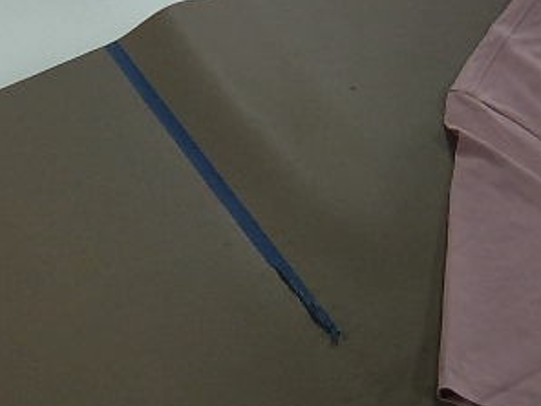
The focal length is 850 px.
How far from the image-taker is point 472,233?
0.527 m

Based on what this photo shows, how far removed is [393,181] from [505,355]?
123mm

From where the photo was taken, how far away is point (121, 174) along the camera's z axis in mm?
517

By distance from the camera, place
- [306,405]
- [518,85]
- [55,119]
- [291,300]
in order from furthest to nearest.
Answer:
[518,85] > [55,119] > [291,300] > [306,405]

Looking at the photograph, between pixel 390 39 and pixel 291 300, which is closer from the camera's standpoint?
pixel 291 300

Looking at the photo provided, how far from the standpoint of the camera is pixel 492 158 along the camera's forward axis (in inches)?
21.98

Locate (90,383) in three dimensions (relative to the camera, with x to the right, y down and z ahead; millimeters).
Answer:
(-96, 96, 445)

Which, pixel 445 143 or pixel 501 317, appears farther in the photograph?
pixel 445 143

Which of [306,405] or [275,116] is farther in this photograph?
[275,116]

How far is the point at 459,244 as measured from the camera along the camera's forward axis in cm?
52.2

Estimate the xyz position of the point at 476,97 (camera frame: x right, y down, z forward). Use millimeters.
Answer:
(134, -69, 578)

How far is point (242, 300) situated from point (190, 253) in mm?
42

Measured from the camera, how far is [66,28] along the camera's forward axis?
0.714m

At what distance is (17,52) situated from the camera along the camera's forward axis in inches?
27.31

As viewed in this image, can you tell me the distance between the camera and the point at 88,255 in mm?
485

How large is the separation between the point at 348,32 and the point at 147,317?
0.847ft

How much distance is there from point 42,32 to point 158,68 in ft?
0.642

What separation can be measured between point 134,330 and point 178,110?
155mm

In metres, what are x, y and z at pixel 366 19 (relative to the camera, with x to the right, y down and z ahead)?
(0.067, -0.130, 0.613)

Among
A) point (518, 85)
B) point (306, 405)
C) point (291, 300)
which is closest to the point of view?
point (306, 405)

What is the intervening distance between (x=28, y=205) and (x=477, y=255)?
0.268 metres

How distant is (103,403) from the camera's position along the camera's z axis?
441 mm

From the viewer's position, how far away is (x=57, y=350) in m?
0.453
